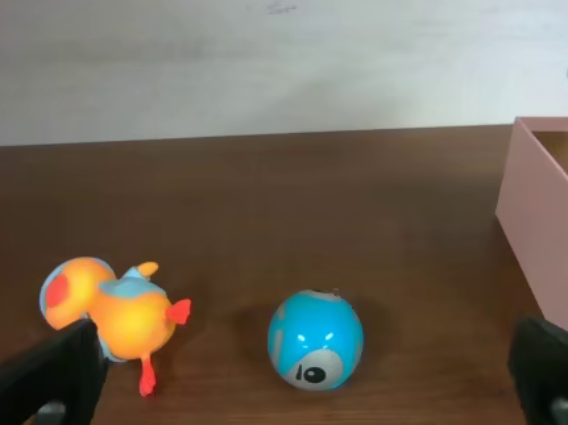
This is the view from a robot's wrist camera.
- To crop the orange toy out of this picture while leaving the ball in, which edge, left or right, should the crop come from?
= left
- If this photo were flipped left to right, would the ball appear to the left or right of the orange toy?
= left
